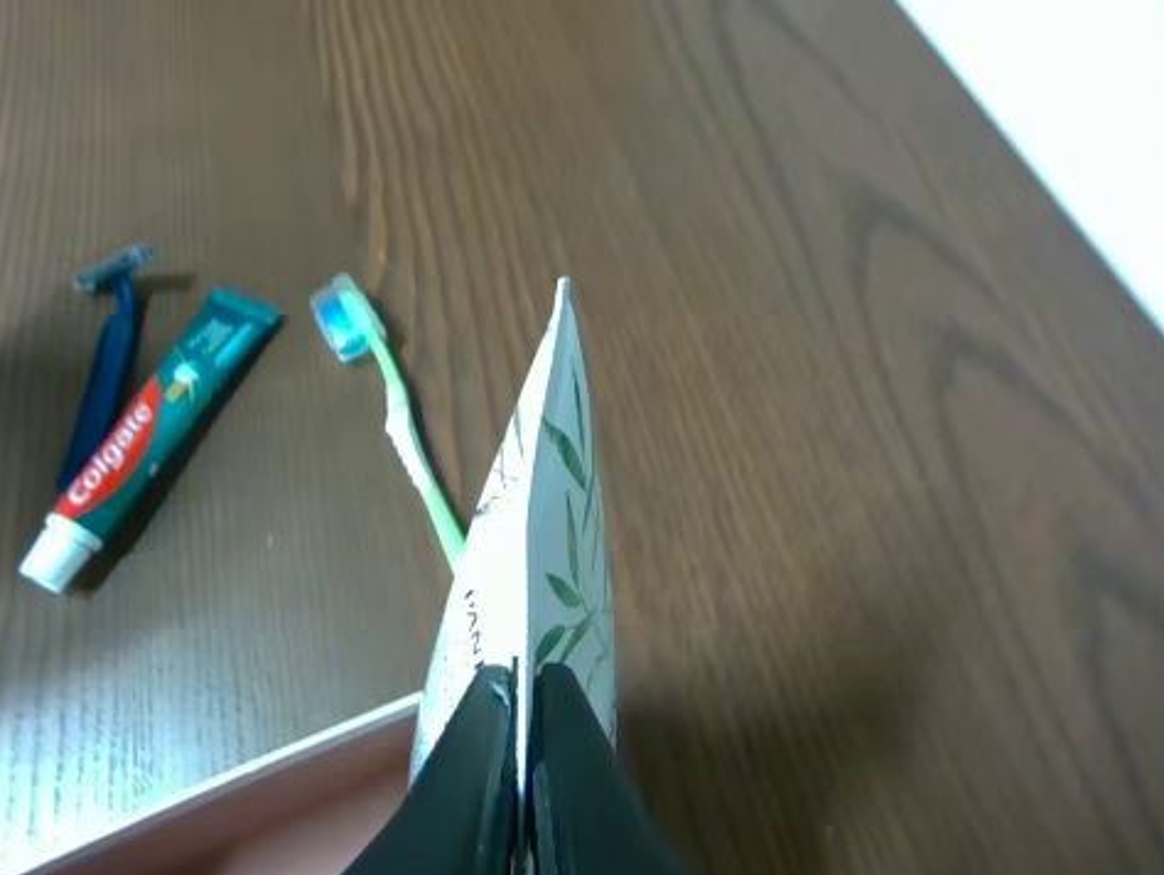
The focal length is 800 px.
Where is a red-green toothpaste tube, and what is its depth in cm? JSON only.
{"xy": [227, 330], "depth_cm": 34.9}
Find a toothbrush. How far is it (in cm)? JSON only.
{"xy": [342, 308], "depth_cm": 35.3}
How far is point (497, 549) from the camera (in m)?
0.100
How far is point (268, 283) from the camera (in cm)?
37.6
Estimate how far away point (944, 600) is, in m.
0.306
